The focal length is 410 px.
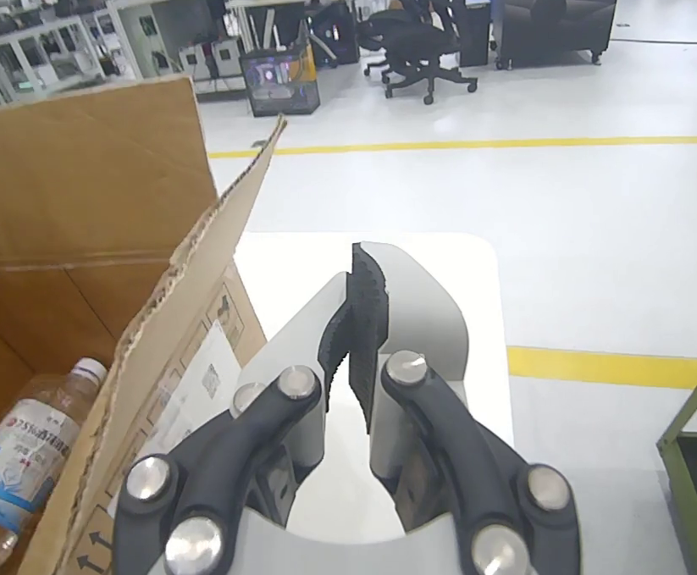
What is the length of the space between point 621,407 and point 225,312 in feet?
3.510

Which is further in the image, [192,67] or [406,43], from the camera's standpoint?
[192,67]

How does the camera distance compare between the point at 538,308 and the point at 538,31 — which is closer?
the point at 538,308

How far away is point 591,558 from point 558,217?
124.6 cm

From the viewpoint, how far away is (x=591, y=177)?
5.951 feet

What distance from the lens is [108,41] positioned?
171.40 inches

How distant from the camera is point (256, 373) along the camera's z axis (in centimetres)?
9.3

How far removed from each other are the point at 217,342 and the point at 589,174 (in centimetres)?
205.5

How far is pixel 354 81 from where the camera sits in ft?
11.040

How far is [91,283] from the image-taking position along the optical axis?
1.156ft

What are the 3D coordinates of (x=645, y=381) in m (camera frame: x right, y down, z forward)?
(0.776, 0.249, 1.026)

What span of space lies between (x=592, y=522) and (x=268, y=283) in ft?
2.693

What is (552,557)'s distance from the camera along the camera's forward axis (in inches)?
2.39

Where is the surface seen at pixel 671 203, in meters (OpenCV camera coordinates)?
(1.330, -0.344, 1.588)

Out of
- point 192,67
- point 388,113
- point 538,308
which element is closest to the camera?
point 538,308

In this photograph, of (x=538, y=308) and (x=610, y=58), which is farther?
(x=610, y=58)

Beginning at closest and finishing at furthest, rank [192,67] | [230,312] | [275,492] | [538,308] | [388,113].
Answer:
[275,492], [230,312], [538,308], [388,113], [192,67]

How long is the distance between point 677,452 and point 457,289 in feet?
2.205

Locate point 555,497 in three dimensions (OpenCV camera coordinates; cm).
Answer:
(3.4, 3.5, 6.7)

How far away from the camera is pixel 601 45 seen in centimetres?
290.1

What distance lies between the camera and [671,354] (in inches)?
42.64

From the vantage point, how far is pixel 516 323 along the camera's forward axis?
124.3 cm

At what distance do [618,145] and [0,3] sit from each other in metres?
5.721
